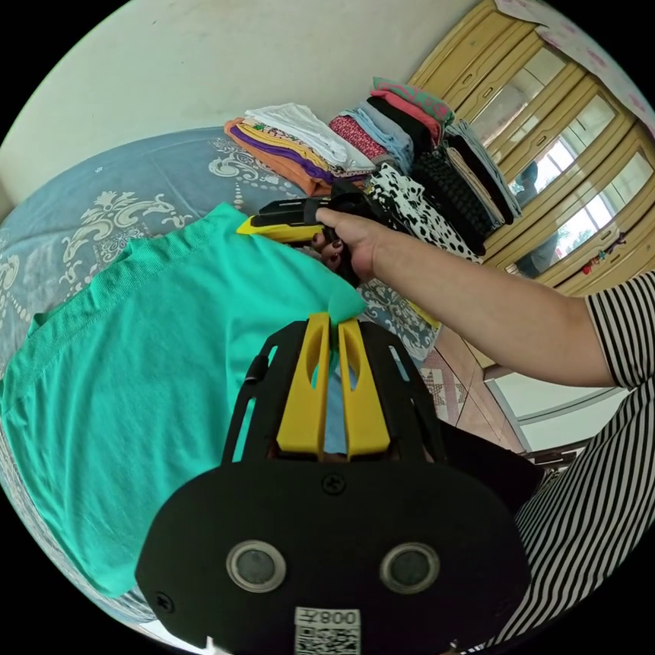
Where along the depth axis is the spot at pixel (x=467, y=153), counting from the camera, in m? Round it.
Approximately 0.60 m.

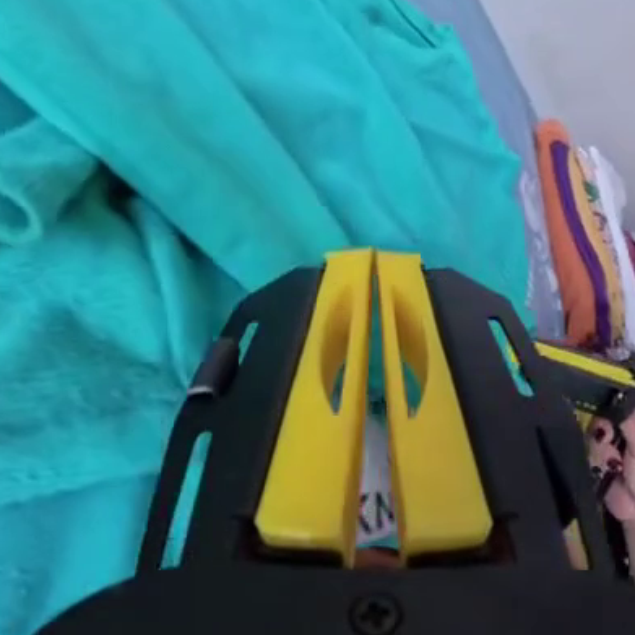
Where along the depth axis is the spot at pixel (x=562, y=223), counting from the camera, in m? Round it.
Approximately 0.82 m.

